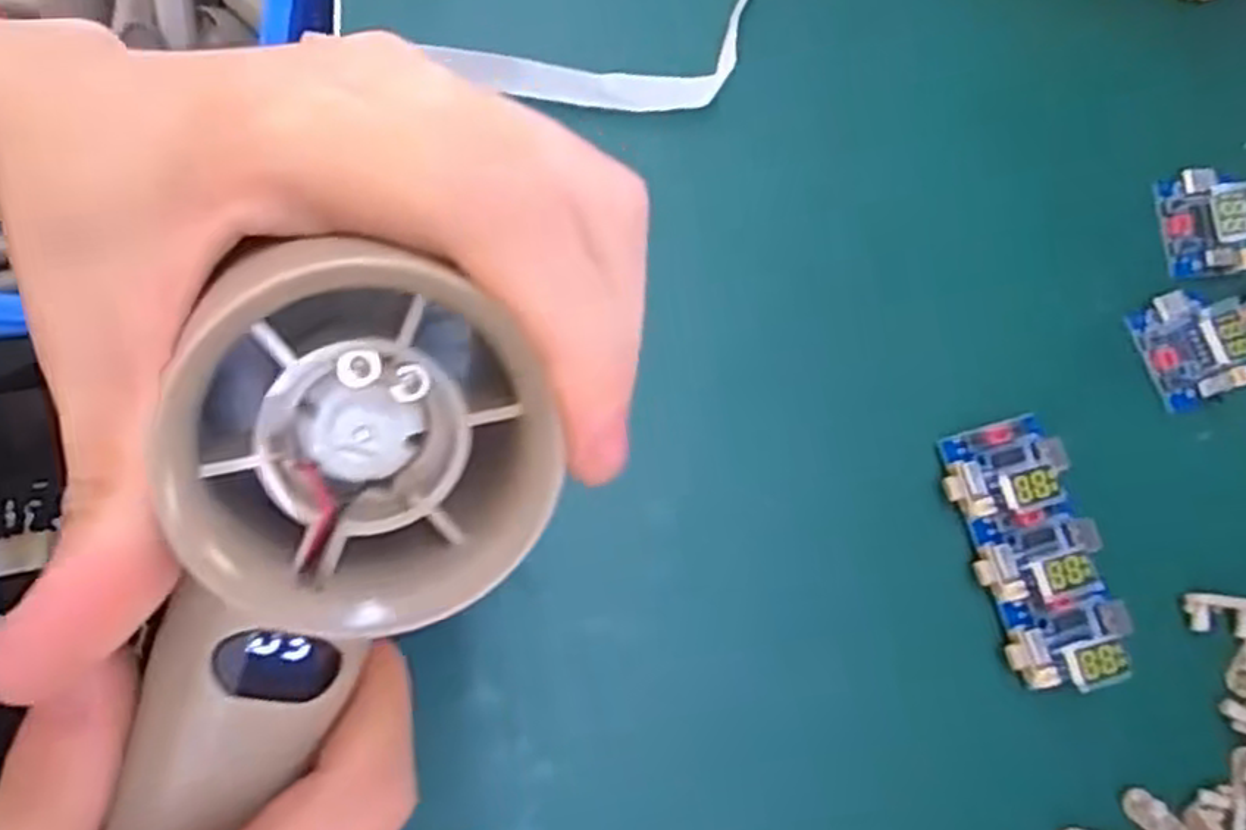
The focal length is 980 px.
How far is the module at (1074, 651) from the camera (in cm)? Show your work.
Edge pixels: (1008, 666), (1130, 624)
Real span ≈ 3.2 cm
Apparent span = √((1130 − 1008)² + (666 − 624)²) = 129 px
Depth = focal length × real span ÷ apparent span = 980 × 3.2 ÷ 129 = 24.3 cm
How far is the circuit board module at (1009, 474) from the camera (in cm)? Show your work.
Edge pixels: (940, 485), (1066, 453)
Real span ≈ 3.3 cm
Apparent span = √((1066 − 940)² + (485 − 453)²) = 130 px
Depth = focal length × real span ÷ apparent span = 980 × 3.3 ÷ 130 = 24.9 cm
